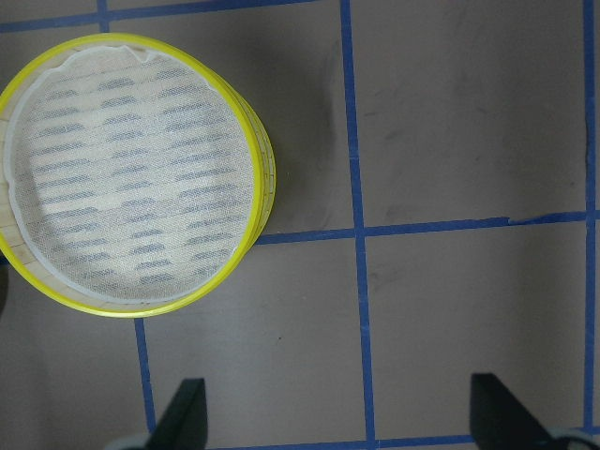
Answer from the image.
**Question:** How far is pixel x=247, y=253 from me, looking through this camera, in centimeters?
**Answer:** 46

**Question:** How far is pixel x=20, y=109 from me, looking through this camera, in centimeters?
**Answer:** 34

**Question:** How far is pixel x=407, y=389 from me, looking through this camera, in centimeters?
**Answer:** 47

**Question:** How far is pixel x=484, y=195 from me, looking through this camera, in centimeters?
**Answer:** 44

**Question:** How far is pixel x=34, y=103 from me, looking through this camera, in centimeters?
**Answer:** 34

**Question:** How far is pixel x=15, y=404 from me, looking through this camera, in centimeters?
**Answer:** 49

